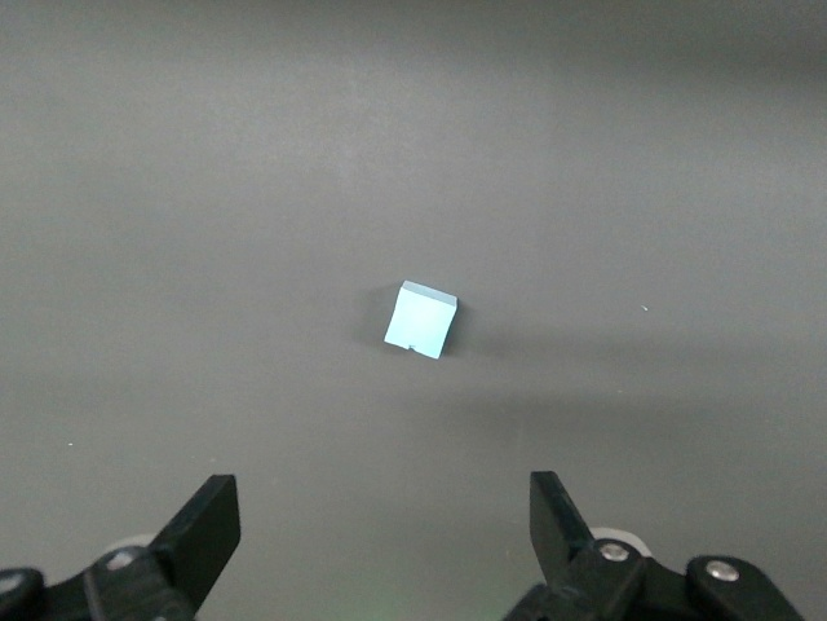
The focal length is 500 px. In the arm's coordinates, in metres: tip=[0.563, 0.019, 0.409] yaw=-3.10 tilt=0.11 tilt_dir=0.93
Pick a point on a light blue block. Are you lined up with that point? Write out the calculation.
Light blue block: at (423, 313)
Going straight down, the gripper lands at: (432, 315)
Gap right in the picture: about -0.009 m
Gap up in the picture: about 0.002 m
Picture right, in the arm's axes = (cos(yaw), sin(yaw)) = (cos(-3.10), sin(-3.10)) = (-0.999, -0.042)
Picture up, in the arm's axes = (-sin(yaw), cos(yaw)) = (0.042, -0.999)
Move = gap right * picture right + gap up * picture up = -0.009 * (-0.999, -0.042) + 0.002 * (0.042, -0.999) = (0.009, -0.002) m
Goal = tip + move = (0.563, 0.019) + (0.009, -0.002) = (0.572, 0.017) m
Length of the move = sqrt(0.009^2 + (-0.002)^2) = 0.009 m
Lined up (within 0.02 m)? 0.009 < 0.02, so yes
